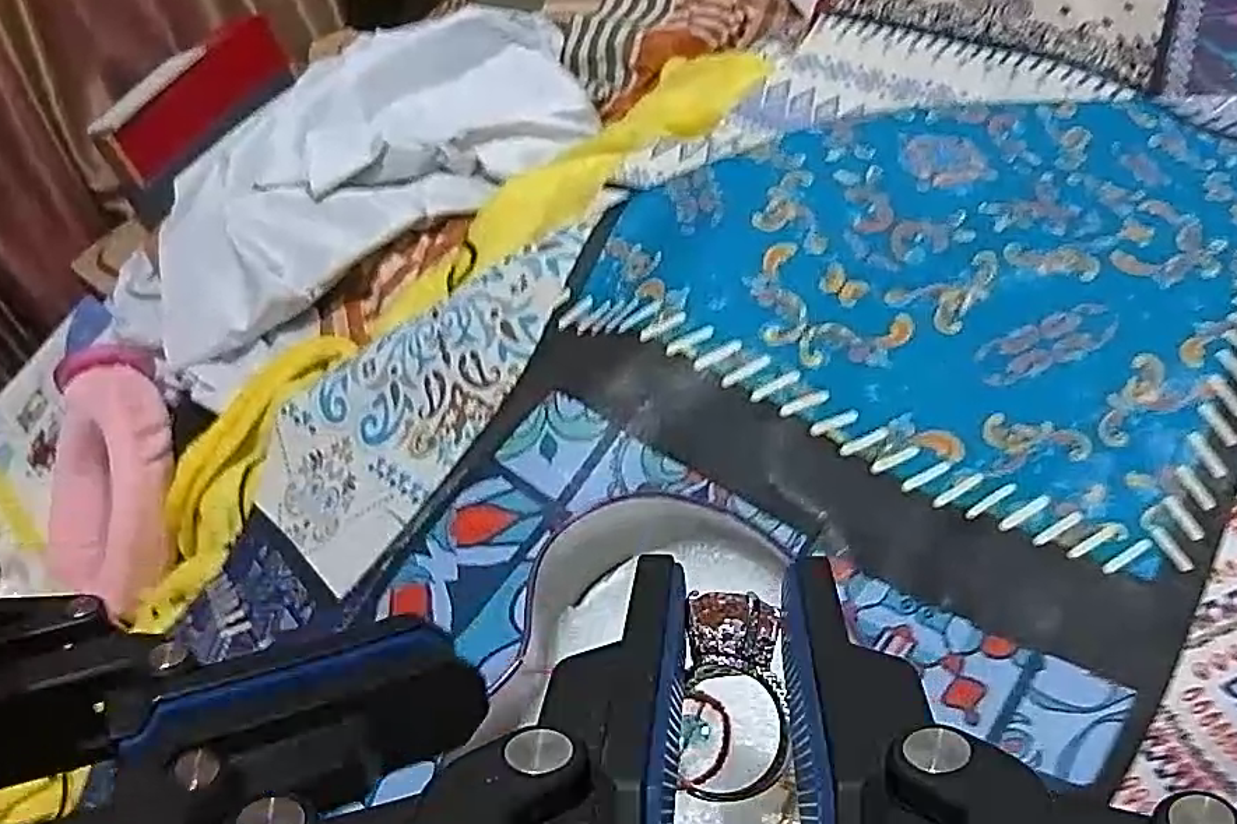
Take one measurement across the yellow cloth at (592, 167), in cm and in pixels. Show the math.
Actual span ≈ 30.9 cm
Endpoints: (372, 329), (748, 53)
Span in pixels = √((748 - 372)² + (329 - 53)²) = 466 px
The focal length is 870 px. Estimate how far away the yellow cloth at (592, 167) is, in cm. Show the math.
Distance = focal length × actual span / span in pixels = 870 × 30.9 / 466 = 57.7 cm
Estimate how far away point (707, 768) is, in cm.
16.4
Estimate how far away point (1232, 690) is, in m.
0.17
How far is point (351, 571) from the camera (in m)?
0.27
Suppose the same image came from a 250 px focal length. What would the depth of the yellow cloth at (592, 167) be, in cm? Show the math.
Distance = focal length × actual span / span in pixels = 250 × 30.9 / 466 = 16.6 cm
